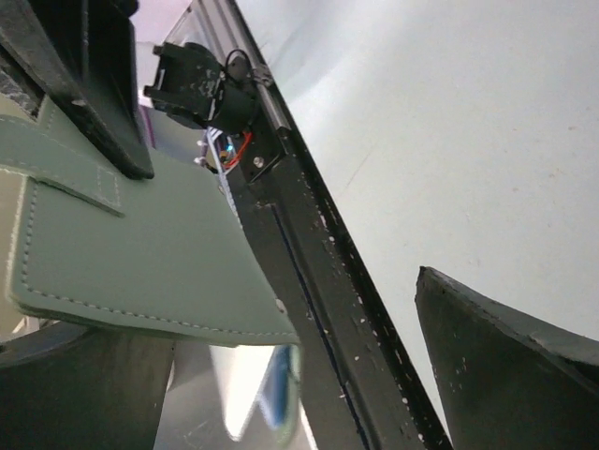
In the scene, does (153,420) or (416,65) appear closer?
(153,420)

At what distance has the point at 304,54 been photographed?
52.9 centimetres

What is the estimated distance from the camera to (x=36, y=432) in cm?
6.6

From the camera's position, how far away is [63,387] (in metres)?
0.072

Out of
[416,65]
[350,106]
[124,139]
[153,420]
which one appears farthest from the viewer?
[350,106]

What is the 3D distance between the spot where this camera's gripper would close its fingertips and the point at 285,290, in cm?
34.0

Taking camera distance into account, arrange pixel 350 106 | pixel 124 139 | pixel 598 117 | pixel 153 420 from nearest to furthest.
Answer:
pixel 153 420 < pixel 124 139 < pixel 598 117 < pixel 350 106

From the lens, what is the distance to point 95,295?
9.6cm

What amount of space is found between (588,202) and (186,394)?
0.536 m

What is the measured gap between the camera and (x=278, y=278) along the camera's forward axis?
1.619ft

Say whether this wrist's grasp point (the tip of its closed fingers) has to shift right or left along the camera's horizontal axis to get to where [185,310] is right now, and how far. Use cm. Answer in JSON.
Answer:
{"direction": "left", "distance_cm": 3.2}

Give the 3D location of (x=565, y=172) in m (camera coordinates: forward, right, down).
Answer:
(0.319, 0.213, -0.042)

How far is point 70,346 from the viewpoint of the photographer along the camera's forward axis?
76 mm

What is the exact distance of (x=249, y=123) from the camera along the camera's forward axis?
21.80 inches

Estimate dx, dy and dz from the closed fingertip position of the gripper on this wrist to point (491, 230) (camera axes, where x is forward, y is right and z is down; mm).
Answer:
(199, 167, -13)

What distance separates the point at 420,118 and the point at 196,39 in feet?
1.563

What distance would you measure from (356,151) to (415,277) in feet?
0.511

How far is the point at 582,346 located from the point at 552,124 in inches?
12.43

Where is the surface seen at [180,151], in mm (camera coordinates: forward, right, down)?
(673, -199, -123)

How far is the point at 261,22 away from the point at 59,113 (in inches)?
21.20

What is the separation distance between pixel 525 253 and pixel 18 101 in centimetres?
34.7

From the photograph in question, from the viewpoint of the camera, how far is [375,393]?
15.46 inches

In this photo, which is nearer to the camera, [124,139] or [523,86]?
[124,139]

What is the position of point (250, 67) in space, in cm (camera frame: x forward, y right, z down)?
(57.8, -7.1, -22.5)

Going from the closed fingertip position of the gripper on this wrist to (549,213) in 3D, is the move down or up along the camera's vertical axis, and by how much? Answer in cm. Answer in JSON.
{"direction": "up", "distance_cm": 2.7}

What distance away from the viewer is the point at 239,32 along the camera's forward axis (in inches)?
24.62

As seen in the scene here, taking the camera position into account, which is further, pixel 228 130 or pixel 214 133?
pixel 214 133
